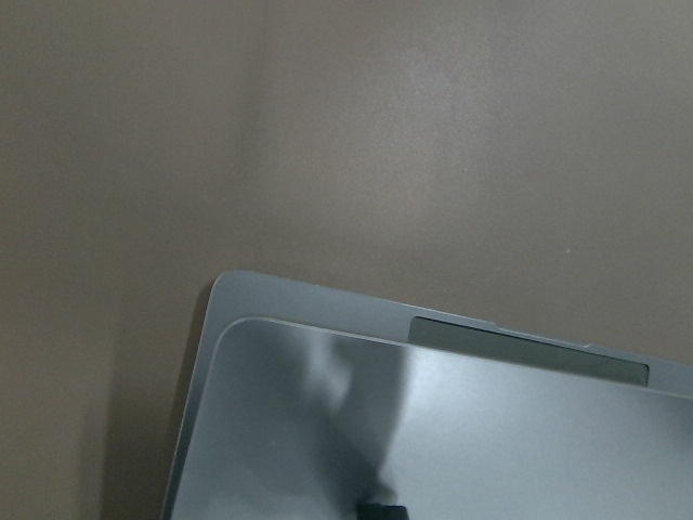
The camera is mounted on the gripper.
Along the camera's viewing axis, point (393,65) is 23 centimetres out.
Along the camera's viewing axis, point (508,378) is 22 centimetres out.
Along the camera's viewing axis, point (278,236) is 21 centimetres out.
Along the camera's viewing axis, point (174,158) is 20 centimetres out.
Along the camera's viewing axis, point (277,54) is 21 centimetres out.
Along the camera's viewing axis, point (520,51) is 25 centimetres out.
